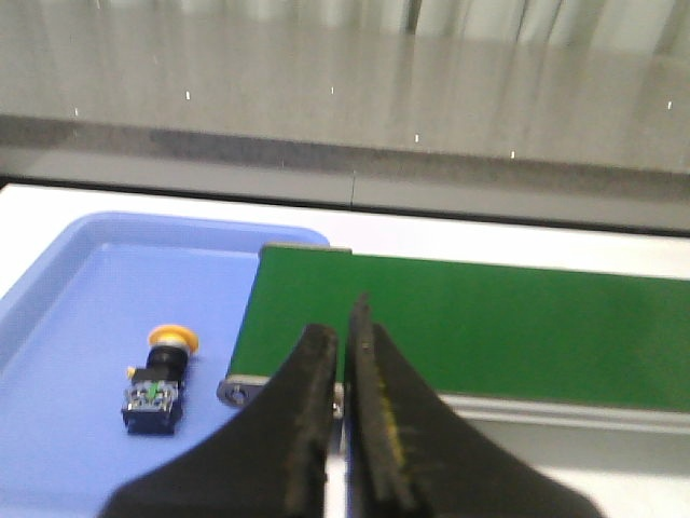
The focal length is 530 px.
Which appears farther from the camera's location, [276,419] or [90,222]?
[90,222]

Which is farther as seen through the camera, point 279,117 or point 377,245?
point 279,117

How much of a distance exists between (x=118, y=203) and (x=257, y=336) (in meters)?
0.336

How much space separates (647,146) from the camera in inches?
26.22

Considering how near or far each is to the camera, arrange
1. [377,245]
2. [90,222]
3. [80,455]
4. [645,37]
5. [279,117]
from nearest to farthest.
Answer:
[80,455] < [90,222] < [377,245] < [279,117] < [645,37]

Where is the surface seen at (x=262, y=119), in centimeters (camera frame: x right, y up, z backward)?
(-10.1, 14.0, -64.2)

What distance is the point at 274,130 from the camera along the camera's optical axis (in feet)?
2.023

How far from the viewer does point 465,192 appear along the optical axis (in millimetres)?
631

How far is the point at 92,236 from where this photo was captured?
0.536 metres

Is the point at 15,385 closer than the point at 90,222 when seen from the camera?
Yes

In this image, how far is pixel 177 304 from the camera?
48.4cm

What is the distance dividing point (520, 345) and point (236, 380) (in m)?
0.201

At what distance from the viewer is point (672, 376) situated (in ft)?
1.208

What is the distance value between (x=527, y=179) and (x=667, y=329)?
250mm

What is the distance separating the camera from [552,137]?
0.674 m

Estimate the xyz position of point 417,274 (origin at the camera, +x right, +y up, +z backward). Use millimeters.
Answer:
(61, -33, -447)

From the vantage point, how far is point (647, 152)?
648mm

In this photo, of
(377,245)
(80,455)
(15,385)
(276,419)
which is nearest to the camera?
(276,419)

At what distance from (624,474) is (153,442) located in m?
0.335

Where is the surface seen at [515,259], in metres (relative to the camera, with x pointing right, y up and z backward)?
(0.190, -0.027, -0.592)

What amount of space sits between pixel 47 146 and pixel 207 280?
0.904 feet

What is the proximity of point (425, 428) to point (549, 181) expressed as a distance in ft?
1.947

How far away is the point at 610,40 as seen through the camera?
1.122 meters
